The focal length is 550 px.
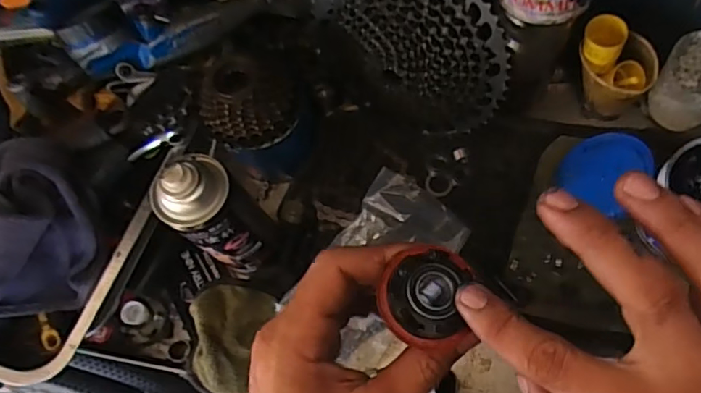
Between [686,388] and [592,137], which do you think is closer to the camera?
[686,388]

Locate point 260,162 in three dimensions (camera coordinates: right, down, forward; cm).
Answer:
(-9.4, -3.6, 62.8)

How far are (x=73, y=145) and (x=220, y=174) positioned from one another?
159mm

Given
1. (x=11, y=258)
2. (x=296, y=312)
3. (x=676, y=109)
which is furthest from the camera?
(x=676, y=109)

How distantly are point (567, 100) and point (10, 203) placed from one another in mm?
549

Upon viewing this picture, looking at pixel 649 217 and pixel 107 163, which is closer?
pixel 649 217

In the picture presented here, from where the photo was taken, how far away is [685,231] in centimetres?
17.8

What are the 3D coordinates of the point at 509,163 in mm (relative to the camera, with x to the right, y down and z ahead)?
(179, -37, 598)

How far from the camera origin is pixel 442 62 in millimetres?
516

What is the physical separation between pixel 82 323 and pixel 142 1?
1.061ft

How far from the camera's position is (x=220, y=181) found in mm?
462

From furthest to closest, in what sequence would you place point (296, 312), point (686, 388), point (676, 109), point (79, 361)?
point (79, 361) > point (676, 109) > point (296, 312) > point (686, 388)

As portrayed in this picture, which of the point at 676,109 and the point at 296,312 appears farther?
the point at 676,109

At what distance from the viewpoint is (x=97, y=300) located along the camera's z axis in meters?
0.52

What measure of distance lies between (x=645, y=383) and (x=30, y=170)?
496 mm

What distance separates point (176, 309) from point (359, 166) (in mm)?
240

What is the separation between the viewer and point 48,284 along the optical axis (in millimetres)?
530

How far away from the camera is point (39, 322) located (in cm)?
52.5

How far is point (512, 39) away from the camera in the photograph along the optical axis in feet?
1.61

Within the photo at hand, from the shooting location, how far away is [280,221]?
59.4cm

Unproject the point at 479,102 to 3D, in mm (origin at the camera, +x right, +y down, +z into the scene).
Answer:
(132, -95, 547)

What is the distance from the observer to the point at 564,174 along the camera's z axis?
57.6cm

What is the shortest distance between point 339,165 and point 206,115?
0.476 ft
